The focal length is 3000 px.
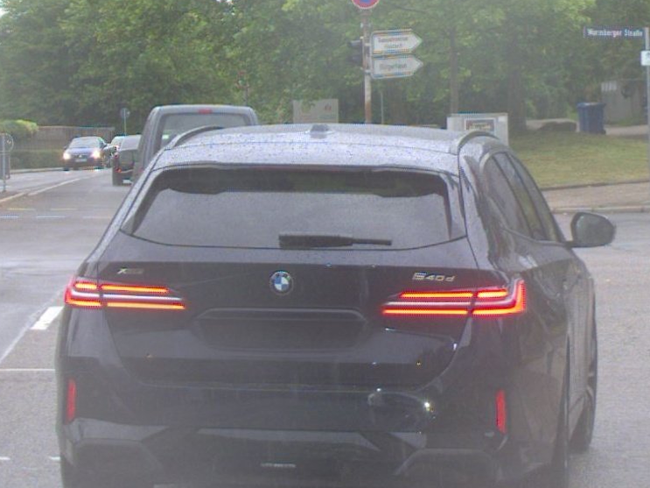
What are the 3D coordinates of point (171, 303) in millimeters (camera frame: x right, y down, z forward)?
(-525, 200, 10206)

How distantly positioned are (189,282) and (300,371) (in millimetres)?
502

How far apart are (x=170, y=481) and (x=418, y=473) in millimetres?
843

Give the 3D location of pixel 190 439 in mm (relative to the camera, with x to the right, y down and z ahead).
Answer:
(-453, 652, 10104)

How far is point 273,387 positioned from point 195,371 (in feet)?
0.87

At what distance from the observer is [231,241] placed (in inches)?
402

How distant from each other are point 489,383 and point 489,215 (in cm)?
56

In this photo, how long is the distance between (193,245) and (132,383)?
51cm

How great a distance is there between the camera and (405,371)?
33.0ft

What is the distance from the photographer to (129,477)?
400 inches

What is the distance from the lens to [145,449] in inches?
400

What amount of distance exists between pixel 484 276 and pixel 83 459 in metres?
1.49

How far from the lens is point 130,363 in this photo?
10.2 metres

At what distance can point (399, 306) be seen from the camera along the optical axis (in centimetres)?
1007

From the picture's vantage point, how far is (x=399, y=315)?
9.97 meters

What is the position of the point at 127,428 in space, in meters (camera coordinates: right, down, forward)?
(-0.67, 0.62, 10.18)

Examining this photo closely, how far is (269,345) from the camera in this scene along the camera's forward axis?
9.92 m

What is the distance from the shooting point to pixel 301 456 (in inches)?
395
